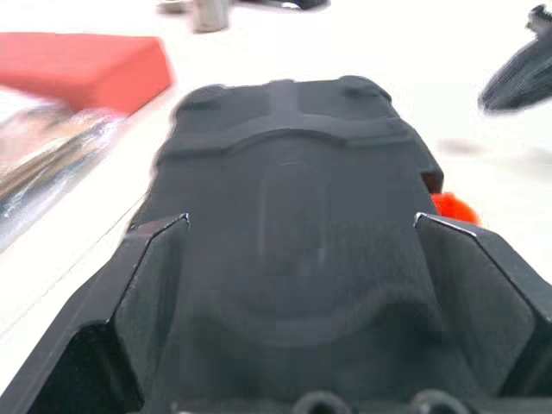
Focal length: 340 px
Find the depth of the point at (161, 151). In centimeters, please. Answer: 19cm.
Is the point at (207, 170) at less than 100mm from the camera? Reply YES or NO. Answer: NO.
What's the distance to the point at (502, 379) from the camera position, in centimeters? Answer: 7cm.
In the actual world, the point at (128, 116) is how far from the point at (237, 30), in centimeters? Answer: 22cm.
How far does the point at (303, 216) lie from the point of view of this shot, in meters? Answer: 0.15m.
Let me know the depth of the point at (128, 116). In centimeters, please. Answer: 31cm.
